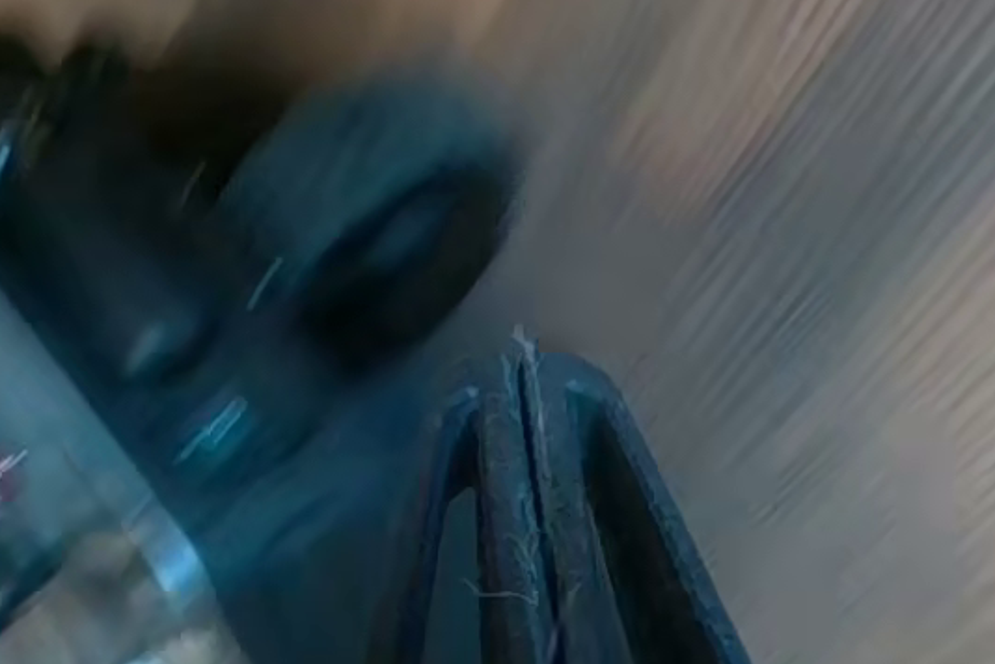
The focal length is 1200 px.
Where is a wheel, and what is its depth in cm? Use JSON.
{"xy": [366, 196], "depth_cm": 44.8}
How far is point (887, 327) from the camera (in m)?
0.418
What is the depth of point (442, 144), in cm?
45.9
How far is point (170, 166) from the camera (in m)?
0.455
